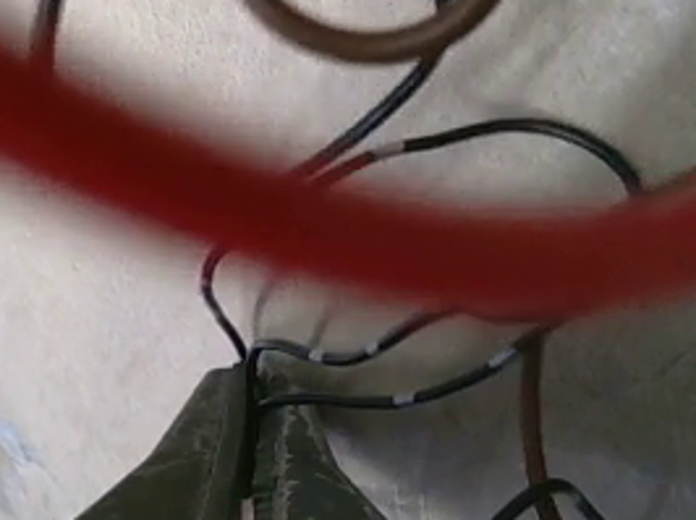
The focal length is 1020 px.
1. What's the camera depth reading for the surface at (493, 124)? I need it in metres. Leave out the unit.
0.10
2. Range to the surface at (461, 484)? I need it in metres. Leave out the unit.
0.14
3. Based on this photo, what's the distance between the surface at (197, 87) and the surface at (493, 124)? I need it in metres. Leave out the unit.
0.04
4. What is the distance between the camera and the surface at (197, 87)? I need it in metres. Leave out the unit.
0.13
5. Distance of the surface at (228, 3) from camera < 0.055 m?
no
